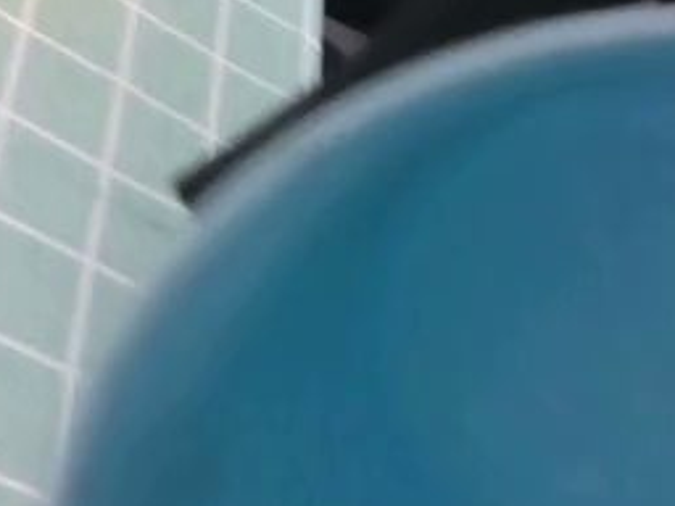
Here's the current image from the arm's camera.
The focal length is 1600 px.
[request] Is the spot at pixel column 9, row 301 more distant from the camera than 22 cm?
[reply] Yes
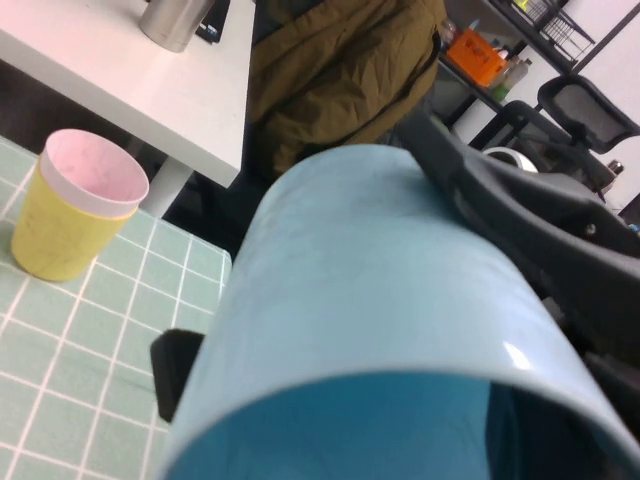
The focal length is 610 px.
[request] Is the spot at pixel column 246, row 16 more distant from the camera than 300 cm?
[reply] No
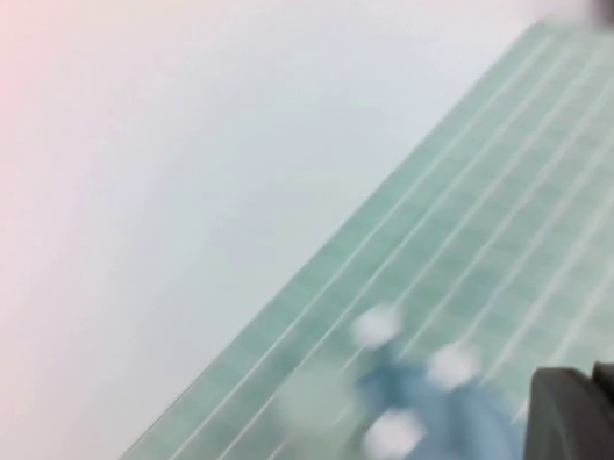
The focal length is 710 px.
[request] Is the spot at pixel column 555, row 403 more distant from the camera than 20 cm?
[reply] No
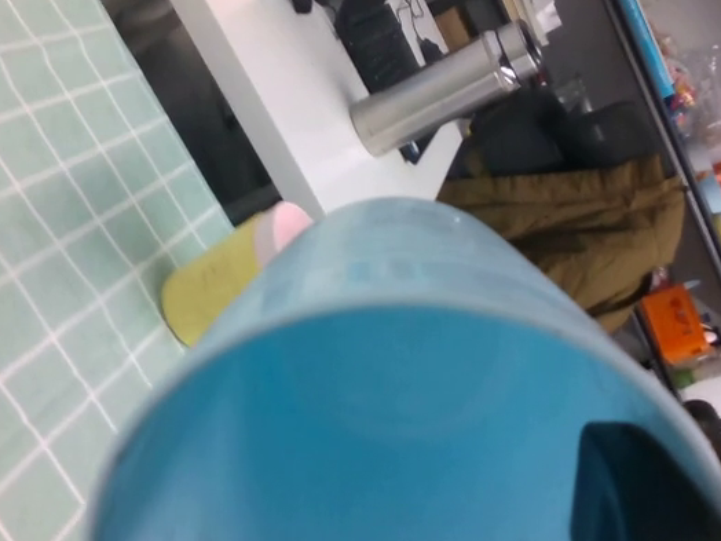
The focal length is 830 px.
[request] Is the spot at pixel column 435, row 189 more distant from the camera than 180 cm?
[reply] No
